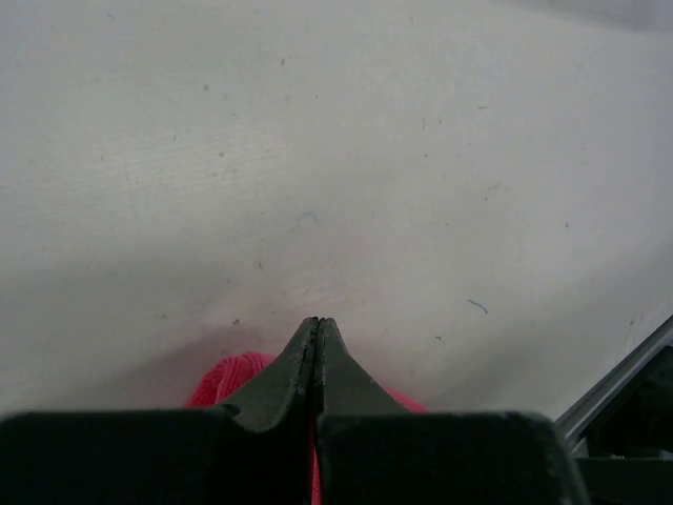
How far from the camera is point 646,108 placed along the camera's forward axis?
45.0cm

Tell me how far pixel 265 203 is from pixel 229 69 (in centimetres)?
6.6

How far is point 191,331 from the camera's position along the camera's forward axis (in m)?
0.19

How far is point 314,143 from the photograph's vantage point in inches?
8.72

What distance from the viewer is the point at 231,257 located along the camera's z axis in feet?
0.65

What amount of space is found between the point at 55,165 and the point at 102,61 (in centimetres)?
4.7

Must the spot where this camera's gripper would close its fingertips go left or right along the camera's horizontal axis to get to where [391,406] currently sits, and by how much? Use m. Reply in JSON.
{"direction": "right", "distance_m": 0.017}

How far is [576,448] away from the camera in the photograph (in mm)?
373

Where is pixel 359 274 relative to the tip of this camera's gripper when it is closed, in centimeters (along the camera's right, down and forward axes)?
(1.7, -1.4, 9.0)

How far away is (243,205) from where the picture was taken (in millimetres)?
200

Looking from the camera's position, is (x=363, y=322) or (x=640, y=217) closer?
(x=363, y=322)

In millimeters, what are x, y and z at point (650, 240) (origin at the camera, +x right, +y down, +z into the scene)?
(350, -18, 461)

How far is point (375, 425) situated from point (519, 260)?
0.32 metres

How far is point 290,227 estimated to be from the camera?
21.4 centimetres

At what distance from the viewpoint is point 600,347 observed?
0.40 metres

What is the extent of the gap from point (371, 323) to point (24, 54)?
0.20 meters

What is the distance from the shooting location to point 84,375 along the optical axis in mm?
164

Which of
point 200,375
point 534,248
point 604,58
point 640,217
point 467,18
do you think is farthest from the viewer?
point 640,217

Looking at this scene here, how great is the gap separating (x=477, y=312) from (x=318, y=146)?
0.550 ft

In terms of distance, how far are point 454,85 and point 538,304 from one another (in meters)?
0.19

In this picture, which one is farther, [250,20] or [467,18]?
[467,18]

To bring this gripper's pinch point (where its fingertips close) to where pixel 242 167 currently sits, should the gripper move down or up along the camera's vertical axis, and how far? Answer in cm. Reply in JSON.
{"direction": "up", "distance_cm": 6.7}

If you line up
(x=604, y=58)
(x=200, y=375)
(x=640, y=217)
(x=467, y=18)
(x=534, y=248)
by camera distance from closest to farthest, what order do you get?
(x=200, y=375), (x=467, y=18), (x=534, y=248), (x=604, y=58), (x=640, y=217)

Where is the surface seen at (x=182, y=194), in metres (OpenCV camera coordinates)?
(-0.073, -0.028, 0.184)

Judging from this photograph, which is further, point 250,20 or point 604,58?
point 604,58

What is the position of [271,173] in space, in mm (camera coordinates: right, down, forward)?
(-36, -42, 208)

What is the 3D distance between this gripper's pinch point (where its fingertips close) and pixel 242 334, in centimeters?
6.8
